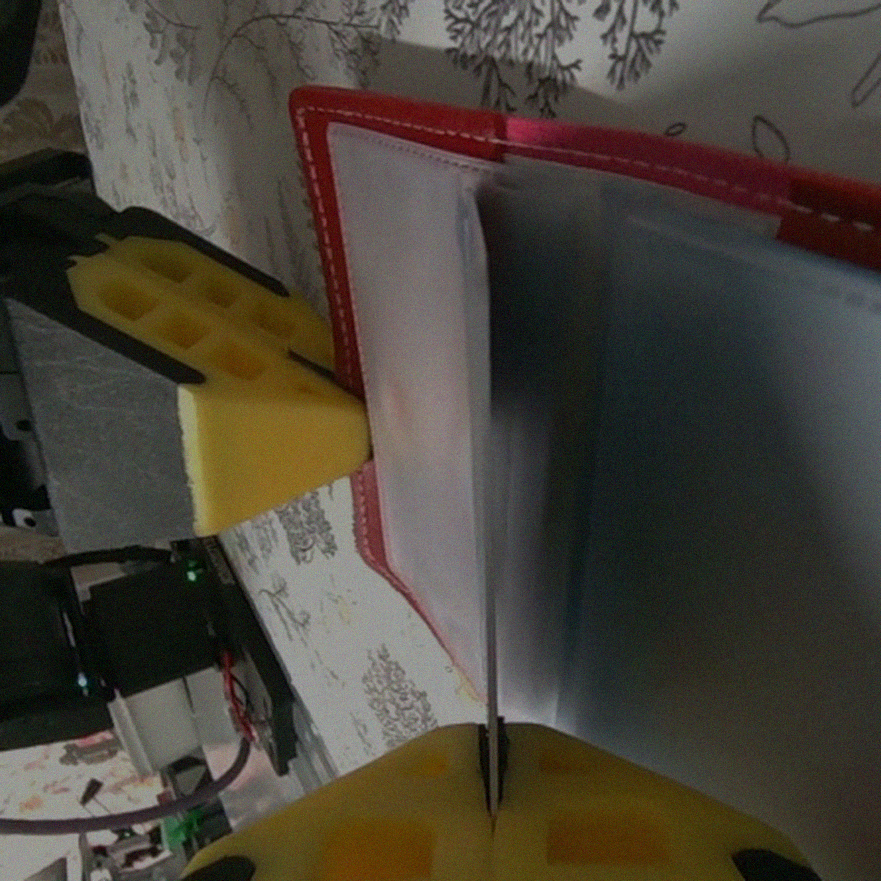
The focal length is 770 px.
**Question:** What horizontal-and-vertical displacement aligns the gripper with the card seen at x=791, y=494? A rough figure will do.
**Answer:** right 0.03 m, up 0.04 m

